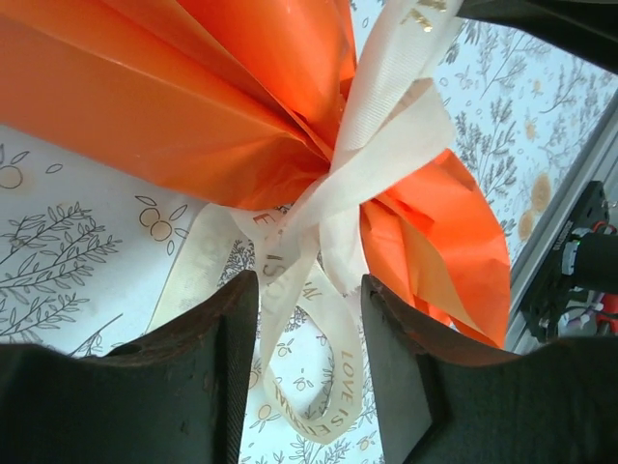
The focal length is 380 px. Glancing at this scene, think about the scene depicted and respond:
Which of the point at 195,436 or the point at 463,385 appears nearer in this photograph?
the point at 463,385

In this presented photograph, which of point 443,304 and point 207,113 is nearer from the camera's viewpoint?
point 207,113

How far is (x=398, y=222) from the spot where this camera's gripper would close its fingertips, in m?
0.059

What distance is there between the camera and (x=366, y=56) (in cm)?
12.8

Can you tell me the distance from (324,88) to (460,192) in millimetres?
100

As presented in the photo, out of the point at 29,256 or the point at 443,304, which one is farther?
the point at 443,304

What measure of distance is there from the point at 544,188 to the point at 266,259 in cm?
33.9

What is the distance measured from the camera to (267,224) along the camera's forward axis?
0.172 meters

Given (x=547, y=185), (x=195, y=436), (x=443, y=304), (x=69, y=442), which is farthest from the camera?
(x=547, y=185)

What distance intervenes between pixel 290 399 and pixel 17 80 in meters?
0.201

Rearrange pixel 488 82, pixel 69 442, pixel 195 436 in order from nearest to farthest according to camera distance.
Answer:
pixel 69 442
pixel 195 436
pixel 488 82

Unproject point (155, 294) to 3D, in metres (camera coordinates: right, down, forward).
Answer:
(-0.069, 0.029, 0.175)

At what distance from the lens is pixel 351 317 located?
0.228m

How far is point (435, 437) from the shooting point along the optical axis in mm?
65

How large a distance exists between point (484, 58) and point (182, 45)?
270 mm

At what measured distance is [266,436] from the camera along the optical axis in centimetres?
21.9

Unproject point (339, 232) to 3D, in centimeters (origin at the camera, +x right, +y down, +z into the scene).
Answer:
(1.5, 0.0, 16.3)

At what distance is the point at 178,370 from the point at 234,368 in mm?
45

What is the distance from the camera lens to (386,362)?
9.9cm

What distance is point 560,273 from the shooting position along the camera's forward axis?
0.403m

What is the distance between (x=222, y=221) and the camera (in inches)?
7.45

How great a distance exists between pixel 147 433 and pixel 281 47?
117 mm

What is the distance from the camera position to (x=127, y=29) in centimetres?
10.4

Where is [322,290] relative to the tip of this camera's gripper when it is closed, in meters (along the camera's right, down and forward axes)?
(0.008, 0.012, 0.054)

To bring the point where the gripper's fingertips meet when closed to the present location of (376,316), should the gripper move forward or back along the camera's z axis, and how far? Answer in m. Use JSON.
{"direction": "back", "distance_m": 0.036}

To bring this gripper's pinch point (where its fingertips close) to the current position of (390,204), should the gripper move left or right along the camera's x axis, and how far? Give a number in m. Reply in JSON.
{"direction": "right", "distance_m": 0.038}

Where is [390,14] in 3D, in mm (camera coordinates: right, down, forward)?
(27, -70, 121)
